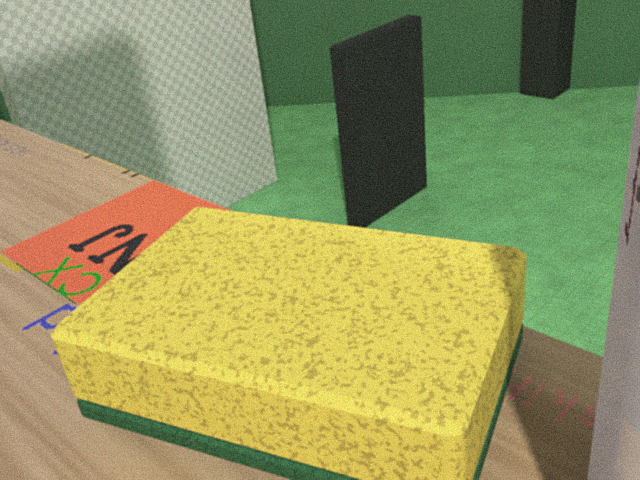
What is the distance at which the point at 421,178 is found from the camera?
5.206ft

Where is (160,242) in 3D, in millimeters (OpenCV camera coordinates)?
(-46, 1, 198)

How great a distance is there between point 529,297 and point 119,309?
112.8 centimetres

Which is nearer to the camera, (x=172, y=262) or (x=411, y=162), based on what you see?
(x=172, y=262)

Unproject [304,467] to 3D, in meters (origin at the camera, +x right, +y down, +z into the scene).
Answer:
(-0.003, 0.050, 0.152)

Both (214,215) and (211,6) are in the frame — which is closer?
(214,215)

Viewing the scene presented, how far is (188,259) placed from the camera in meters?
0.188

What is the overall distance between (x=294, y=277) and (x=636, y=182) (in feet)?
0.328

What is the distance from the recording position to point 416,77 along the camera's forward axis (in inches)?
57.60

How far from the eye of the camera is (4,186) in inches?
12.64

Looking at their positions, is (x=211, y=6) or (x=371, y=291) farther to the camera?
(x=211, y=6)

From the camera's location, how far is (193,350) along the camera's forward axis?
154mm

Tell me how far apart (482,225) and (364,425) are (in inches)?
53.19

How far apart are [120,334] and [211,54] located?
1397 millimetres

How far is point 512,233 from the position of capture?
1403mm

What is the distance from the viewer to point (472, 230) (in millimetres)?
1431

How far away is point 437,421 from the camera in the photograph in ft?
0.422
